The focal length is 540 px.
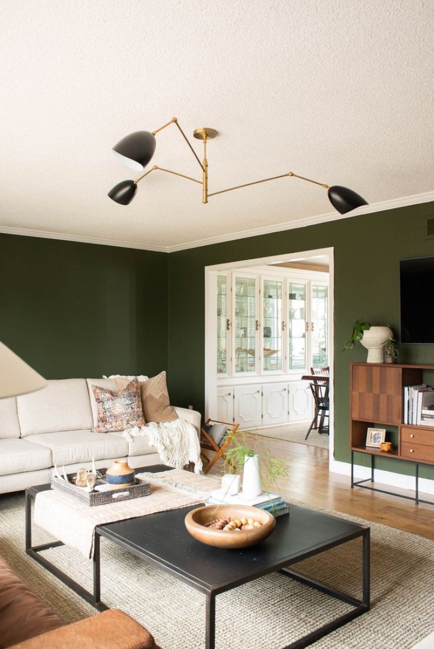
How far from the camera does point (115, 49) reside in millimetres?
2221

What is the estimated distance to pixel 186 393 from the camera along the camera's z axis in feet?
23.2

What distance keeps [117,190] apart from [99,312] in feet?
11.9

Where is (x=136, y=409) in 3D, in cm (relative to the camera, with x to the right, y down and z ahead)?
(-72, 76, 483)

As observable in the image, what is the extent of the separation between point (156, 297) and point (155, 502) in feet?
15.0

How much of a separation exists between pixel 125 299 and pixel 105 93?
4387 mm

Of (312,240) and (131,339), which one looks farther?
(131,339)

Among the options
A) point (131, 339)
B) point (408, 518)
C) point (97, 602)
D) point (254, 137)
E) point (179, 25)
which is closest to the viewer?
point (179, 25)

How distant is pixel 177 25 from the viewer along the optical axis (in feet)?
6.75

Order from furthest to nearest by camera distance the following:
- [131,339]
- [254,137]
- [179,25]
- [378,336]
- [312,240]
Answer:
[131,339] > [312,240] > [378,336] > [254,137] > [179,25]

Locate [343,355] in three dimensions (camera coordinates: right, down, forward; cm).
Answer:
(120, 30, 518)

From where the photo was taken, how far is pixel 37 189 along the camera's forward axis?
440 cm

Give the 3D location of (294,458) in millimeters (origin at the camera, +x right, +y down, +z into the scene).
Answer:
(832, 1442, 5832)

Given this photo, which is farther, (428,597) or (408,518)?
(408,518)

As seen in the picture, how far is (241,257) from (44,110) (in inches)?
145

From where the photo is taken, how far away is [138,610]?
2486mm

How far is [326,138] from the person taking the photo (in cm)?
322

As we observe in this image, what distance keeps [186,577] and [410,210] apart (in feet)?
12.2

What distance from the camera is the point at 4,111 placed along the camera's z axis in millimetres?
2848

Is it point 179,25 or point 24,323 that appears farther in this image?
point 24,323

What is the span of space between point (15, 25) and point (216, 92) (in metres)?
0.95

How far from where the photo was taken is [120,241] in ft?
22.1

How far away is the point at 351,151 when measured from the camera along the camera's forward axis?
345 cm
